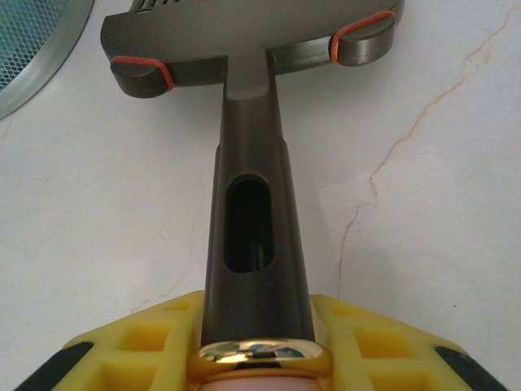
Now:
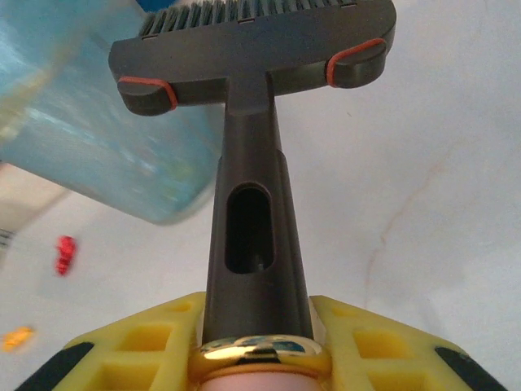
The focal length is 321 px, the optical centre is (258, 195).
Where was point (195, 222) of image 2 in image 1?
[14, 129]
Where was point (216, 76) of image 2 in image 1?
moved
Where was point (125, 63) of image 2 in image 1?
moved
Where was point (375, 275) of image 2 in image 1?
[356, 254]
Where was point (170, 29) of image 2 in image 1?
moved
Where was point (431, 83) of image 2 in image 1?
out of view
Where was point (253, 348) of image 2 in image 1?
moved
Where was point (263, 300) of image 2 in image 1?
on the gripper
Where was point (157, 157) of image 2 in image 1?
out of view
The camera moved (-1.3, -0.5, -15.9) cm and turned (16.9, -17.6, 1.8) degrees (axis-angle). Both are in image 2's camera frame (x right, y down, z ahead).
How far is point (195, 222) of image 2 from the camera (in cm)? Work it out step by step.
Match in image 1: (14, 129)
Lens distortion: small
Corrected for the turn = (14, 129) rotated by (-16.9, 17.6, -1.8) degrees = (145, 233)
Shift in x = 145 - 195 = -50 px
Pixels from centre = 145 - 258 = -113 px
Depth = (focal length * move right - pixels from centre * move ahead) / shift = (321 * (-1.3) - (-113) * (-15.9)) / (-50) = (-417.3 - 1796.7) / (-50) = -2214 / (-50) = 44.3 cm
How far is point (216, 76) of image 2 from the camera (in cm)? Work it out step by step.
Match in image 1: it moved, so can't triangulate
Depth ~ 13.2 cm
